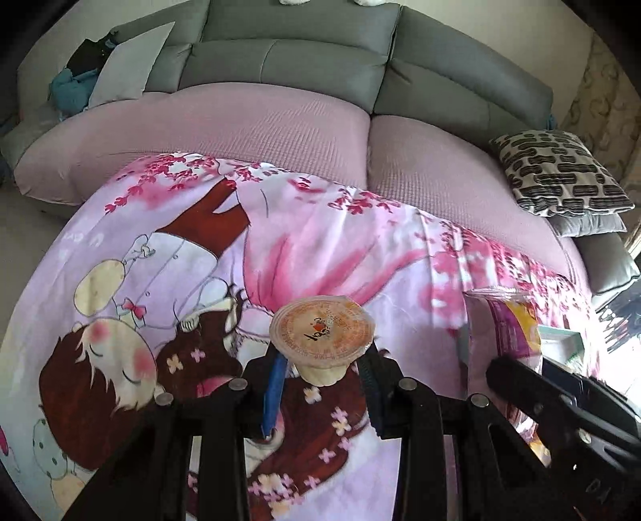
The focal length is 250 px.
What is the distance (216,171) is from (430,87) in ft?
2.555

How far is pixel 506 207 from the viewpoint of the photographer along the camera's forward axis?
1.299 feet

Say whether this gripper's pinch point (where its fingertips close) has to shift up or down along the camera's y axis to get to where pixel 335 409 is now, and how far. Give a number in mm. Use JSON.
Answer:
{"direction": "down", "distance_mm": 64}

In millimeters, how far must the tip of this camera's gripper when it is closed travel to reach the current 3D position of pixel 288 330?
28

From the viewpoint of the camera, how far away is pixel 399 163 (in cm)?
42.0

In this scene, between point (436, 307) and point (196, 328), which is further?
point (436, 307)

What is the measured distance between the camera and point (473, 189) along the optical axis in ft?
1.330

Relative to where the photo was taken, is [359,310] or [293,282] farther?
[293,282]

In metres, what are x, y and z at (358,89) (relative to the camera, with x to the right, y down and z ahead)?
(0.130, -0.626, 0.648)

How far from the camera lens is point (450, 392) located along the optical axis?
0.180 m

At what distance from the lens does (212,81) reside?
0.621m

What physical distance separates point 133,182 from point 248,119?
0.948 ft

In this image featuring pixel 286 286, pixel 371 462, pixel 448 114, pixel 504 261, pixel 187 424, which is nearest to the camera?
pixel 187 424

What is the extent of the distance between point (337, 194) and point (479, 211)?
28.1cm

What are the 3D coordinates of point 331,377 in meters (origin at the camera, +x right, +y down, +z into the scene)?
(0.005, 0.047, 0.108)

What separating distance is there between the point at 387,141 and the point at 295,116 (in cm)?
22.2

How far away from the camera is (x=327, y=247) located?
24.5 centimetres

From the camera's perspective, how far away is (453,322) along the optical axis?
22.3 cm

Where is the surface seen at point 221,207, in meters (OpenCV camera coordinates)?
(-0.105, -0.073, 0.243)

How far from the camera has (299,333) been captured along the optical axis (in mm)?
107

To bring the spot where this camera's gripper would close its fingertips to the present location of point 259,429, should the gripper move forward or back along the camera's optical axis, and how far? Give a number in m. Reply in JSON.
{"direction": "back", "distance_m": 0.066}

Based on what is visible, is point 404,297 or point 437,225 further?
point 437,225

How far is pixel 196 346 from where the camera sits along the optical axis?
0.167 meters

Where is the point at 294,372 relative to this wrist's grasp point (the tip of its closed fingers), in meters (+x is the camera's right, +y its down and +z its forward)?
(-0.018, 0.038, 0.044)

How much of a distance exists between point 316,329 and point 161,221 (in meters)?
0.215

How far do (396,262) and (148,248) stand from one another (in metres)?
0.253

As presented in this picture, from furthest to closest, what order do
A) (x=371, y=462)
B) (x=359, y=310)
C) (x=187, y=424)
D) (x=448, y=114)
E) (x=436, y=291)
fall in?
1. (x=448, y=114)
2. (x=436, y=291)
3. (x=371, y=462)
4. (x=359, y=310)
5. (x=187, y=424)
